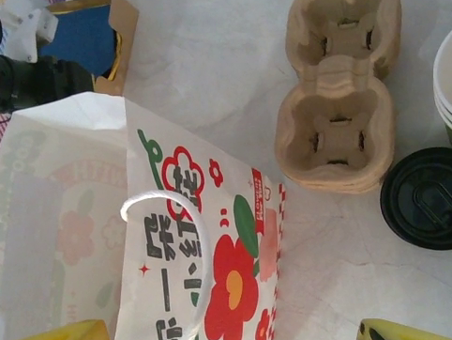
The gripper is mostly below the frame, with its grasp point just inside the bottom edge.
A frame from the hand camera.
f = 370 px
The distance from the gripper fingertips to the black lid is what?
Answer:
About 314mm.
Could you estimate how far the bag at [63, 261] is from the camera?
Answer:
About 309mm.
To get my fingers lined up with the bag at [63, 261], which way and how far do I move sideways?
Answer:
Left by 140mm.
